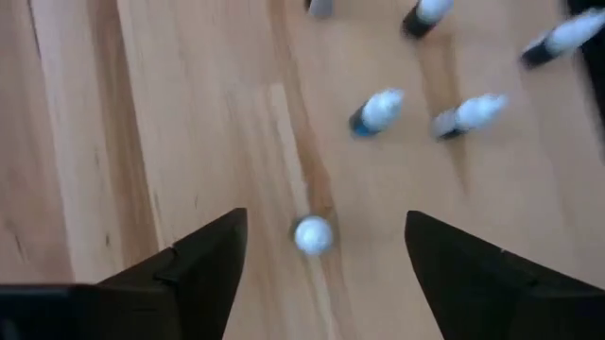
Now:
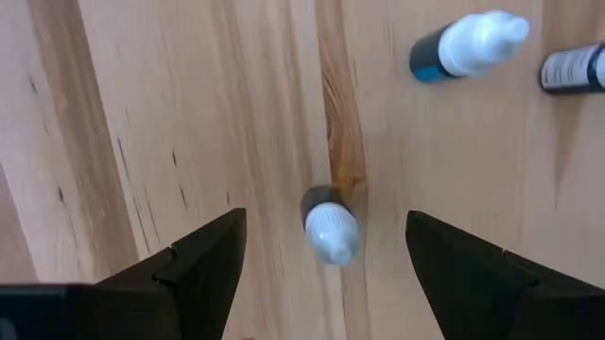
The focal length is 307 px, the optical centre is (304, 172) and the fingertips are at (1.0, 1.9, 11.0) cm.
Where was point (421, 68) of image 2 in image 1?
[356, 130]
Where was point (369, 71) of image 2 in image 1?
[325, 136]
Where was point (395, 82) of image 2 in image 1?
[343, 141]
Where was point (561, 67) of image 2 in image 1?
[441, 121]
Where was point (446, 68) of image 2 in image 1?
[368, 127]
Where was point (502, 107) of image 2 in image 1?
[414, 150]
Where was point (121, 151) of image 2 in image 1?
[156, 204]
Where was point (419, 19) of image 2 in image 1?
[350, 103]
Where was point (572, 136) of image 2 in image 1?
[464, 165]
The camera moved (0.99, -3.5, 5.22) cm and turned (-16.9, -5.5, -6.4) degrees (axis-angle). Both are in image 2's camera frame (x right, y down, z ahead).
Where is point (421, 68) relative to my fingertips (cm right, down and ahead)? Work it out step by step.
Same point in image 1: (356, 130)
Lens distortion: small
Corrected for the turn = (356, 130) rotated by (16.9, 5.5, 6.4) degrees = (403, 38)
Disparity in y = 38 - 68 = -30 px
Pixels from centre = 38 - 172 = -134 px
Depth = (focal length · move down - pixels from centre · move ahead) / disparity = (307 · (-3.5) - (-134) · 5.22) / (-30) = (-1074.5 - (-699.48)) / (-30) = -375.02 / (-30) = 12.5 cm
Right of the camera = (x - centre x) · depth / focal length = (421 - 304) · 12.5 / 307 = 4.8 cm
Down from the camera = (y - centre y) · depth / focal length = (68 - 172) · 12.5 / 307 = -4.2 cm
Offset = (right, down, depth) - fingertips = (4.8, -4.2, 12.5) - (1.0, 1.9, 11.0) = (3.8, -6.1, 1.5) cm
Is that point where the fingertips would close? no
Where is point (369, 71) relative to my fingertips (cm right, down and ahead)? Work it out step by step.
Same point in image 1: (325, 136)
Lens distortion: small
Corrected for the turn = (325, 136) rotated by (16.9, 5.5, 6.4) degrees = (368, 42)
Disparity in y = 42 - 71 = -29 px
Pixels from centre = 42 - 172 = -130 px
Depth = (focal length · move down - pixels from centre · move ahead) / disparity = (307 · (-3.5) - (-130) · 5.22) / (-29) = (-1074.5 - (-678.6)) / (-29) = -395.9 / (-29) = 13.7 cm
Right of the camera = (x - centre x) · depth / focal length = (369 - 304) · 13.7 / 307 = 2.9 cm
Down from the camera = (y - centre y) · depth / focal length = (71 - 172) · 13.7 / 307 = -4.5 cm
Offset = (right, down, depth) - fingertips = (2.9, -4.5, 13.7) - (1.0, 1.9, 11.0) = (1.9, -6.4, 2.7) cm
Is that point where the fingertips would close? no
